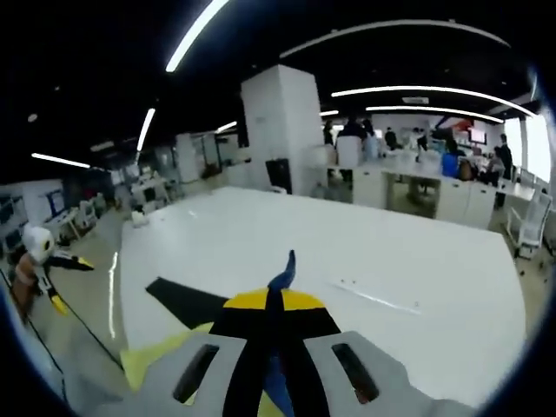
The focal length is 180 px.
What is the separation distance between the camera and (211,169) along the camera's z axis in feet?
21.399

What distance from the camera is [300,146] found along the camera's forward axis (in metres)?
2.872

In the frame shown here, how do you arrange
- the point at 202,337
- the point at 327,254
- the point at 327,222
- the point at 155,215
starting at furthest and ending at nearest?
the point at 155,215 > the point at 327,222 > the point at 327,254 > the point at 202,337

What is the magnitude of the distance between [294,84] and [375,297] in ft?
10.512

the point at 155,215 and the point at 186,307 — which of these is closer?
the point at 186,307

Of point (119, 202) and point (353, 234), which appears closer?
point (353, 234)

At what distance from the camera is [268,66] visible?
2.450 meters

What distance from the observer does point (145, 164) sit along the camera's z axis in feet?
15.692

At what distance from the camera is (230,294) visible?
48.5 cm

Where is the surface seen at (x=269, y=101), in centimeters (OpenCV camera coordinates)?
(-8.5, -179.4, 270.3)

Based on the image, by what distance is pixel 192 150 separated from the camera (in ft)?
19.446

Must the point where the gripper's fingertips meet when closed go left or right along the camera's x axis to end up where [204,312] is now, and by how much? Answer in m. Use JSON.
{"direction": "left", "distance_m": 0.202}

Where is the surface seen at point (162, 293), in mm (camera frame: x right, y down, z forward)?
(-377, 283, 484)

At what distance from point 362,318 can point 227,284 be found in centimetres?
40.2

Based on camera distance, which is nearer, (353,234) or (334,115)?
(353,234)

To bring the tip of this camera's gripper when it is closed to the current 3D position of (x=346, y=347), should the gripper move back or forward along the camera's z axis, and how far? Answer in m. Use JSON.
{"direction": "back", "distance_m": 0.077}

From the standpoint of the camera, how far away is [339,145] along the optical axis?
2.264m

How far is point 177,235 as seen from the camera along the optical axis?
92.1 centimetres

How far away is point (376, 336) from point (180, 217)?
1.325 metres

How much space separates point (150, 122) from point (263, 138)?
11.269 feet

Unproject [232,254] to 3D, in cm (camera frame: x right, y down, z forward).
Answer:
(-16.7, 17.9, 69.5)

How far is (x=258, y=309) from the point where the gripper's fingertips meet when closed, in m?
0.052

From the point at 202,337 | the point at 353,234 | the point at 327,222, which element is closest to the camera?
the point at 202,337

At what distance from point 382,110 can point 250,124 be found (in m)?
5.802

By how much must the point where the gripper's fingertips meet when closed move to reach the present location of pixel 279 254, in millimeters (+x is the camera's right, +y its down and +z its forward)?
(5, 111, 531)

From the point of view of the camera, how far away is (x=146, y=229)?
107.2cm

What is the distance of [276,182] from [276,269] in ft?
6.352
